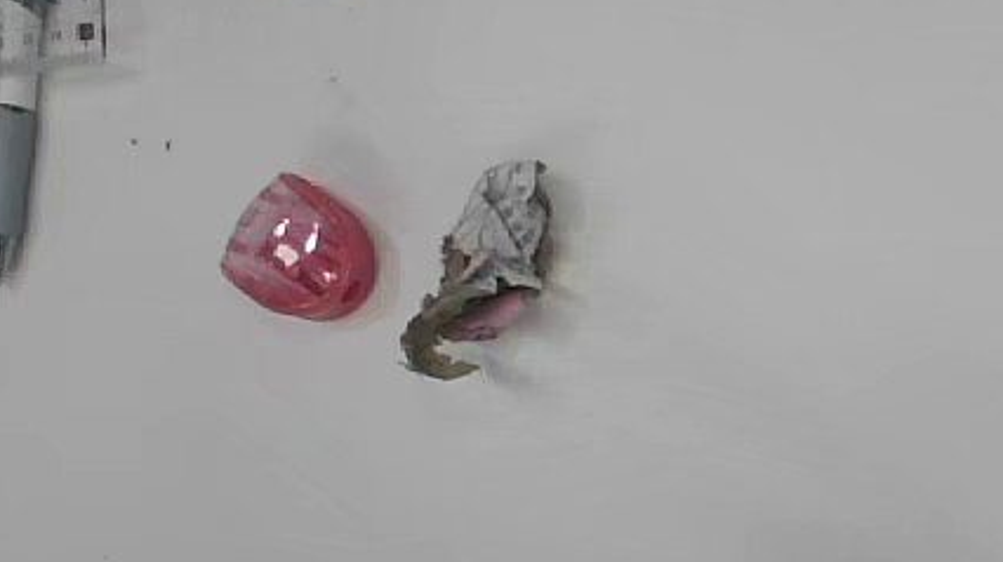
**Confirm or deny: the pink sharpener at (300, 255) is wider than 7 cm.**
no

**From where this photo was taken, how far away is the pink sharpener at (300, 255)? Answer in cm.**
33 cm

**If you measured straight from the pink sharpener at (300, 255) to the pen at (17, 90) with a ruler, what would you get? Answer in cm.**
11 cm

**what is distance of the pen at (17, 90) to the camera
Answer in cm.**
36 cm

